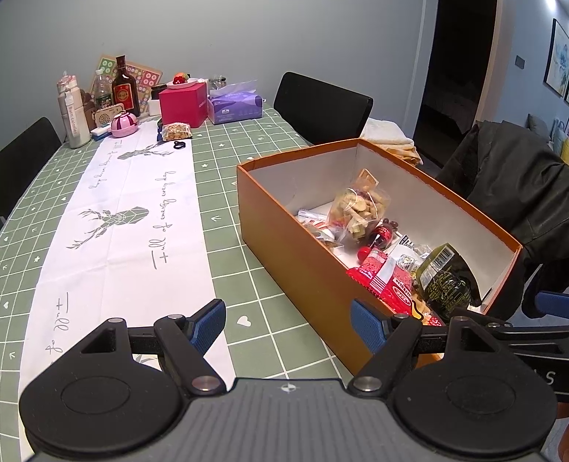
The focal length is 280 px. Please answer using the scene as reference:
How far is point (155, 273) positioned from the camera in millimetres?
333

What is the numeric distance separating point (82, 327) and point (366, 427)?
13.87 inches

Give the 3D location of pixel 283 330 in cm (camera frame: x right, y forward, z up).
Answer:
(-0.1, 28.5, -10.8)

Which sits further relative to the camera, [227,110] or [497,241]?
[227,110]

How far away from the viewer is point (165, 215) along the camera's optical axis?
42.7cm

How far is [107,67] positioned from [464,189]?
128.2cm

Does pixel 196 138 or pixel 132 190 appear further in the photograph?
pixel 196 138

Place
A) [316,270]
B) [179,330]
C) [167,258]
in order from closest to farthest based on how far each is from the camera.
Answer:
[179,330] → [316,270] → [167,258]

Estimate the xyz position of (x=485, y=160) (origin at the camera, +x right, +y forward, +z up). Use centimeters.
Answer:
(49.4, 53.1, 17.7)

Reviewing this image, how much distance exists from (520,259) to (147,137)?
101.4cm

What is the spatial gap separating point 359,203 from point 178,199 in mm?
303

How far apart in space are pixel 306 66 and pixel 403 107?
23.71 inches

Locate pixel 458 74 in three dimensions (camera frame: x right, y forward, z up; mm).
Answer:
(1877, 2177, 1714)

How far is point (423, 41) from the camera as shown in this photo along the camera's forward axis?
0.995m

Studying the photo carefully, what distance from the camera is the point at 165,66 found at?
81.4cm

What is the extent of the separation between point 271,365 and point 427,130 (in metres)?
3.400

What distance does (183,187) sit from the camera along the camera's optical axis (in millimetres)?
490

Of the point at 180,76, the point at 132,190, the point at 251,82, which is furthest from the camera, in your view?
the point at 251,82

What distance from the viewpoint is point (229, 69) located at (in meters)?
0.906

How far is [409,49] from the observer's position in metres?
1.030

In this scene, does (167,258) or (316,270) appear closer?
(316,270)

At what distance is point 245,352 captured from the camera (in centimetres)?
26.2

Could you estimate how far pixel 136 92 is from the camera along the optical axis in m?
0.813
